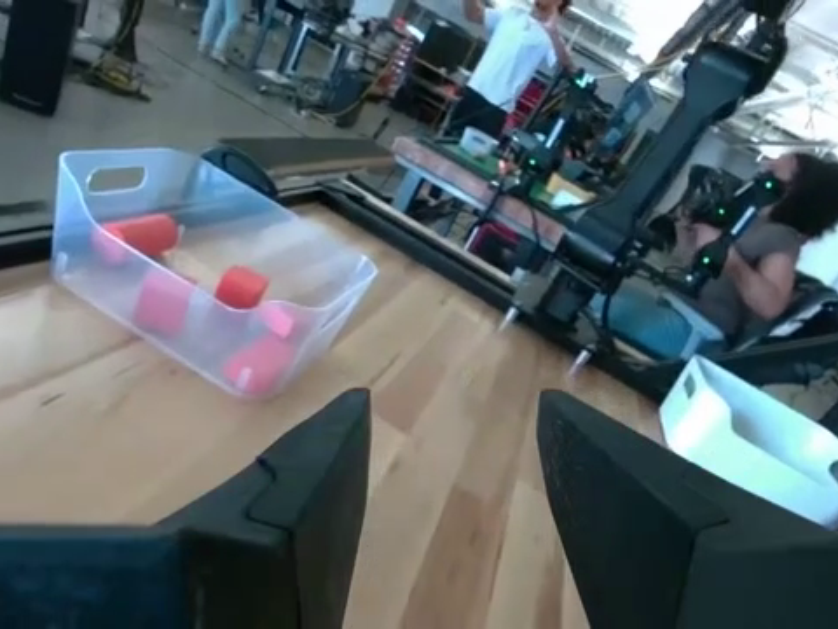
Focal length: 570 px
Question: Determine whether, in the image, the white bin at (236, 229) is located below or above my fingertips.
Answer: Above.

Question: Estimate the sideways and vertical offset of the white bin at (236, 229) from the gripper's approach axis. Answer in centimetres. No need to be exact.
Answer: left 16, then down 4

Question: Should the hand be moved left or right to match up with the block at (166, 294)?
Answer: left

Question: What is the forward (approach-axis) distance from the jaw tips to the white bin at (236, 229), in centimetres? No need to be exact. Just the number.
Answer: 38

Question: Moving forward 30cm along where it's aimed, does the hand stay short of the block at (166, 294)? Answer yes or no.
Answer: No.

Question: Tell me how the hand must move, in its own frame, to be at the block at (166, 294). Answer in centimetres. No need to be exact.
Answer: left 16, then down 5, then forward 23

